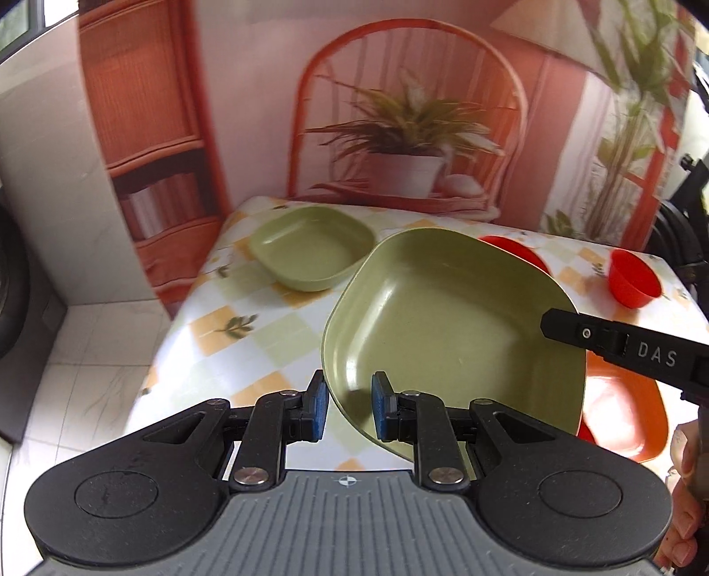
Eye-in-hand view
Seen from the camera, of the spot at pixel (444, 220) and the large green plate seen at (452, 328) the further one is the spot at pixel (444, 220).
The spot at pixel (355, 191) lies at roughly 601 mm from the camera.
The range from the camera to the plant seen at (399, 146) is 536 mm.
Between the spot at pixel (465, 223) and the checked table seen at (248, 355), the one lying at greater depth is the spot at pixel (465, 223).
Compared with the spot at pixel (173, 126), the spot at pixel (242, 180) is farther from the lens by 118 mm.
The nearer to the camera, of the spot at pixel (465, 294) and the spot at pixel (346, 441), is the spot at pixel (465, 294).
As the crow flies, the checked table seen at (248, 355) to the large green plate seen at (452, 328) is 220 mm.
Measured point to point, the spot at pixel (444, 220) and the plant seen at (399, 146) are 153 mm apart.
